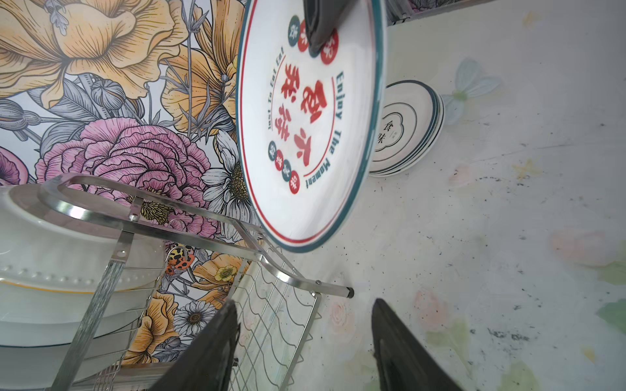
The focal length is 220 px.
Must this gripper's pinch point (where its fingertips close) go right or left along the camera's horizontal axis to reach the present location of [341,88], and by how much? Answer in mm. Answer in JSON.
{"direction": "right", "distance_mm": 21}

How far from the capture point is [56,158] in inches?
16.53

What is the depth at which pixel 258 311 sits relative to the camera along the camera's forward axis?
540 millimetres

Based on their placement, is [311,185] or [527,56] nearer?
[311,185]

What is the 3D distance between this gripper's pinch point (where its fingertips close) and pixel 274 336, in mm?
443

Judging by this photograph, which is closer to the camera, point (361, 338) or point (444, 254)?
point (444, 254)

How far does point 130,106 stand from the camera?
437 mm

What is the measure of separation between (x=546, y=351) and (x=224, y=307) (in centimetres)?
30.4

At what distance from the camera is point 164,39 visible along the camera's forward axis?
0.423 metres

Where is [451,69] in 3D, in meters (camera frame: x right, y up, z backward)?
(0.259, 0.197, -0.388)

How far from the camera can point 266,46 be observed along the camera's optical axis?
0.601 feet

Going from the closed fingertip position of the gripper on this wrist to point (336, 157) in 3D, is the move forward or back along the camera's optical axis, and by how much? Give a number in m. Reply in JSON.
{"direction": "forward", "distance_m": 0.037}

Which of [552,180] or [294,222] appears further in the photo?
[552,180]

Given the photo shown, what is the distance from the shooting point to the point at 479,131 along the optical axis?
318 millimetres

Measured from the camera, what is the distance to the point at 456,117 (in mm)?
350

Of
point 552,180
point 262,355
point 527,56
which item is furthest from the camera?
point 262,355

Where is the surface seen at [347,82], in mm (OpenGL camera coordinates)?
(23, 54, -119)

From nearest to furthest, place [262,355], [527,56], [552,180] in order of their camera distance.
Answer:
[552,180] < [527,56] < [262,355]

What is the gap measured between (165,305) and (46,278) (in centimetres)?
53.5

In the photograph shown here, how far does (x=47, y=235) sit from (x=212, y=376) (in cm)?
24.5

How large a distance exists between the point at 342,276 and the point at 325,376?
14.8cm

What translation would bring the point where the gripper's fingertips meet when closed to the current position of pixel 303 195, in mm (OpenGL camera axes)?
(0, 46, -63)

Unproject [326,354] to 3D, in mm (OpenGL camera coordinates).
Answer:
(36, -263, -374)

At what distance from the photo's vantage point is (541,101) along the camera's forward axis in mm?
274

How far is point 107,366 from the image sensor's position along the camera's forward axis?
0.249m

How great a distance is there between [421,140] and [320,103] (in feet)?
0.869

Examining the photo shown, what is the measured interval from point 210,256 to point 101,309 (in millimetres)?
463
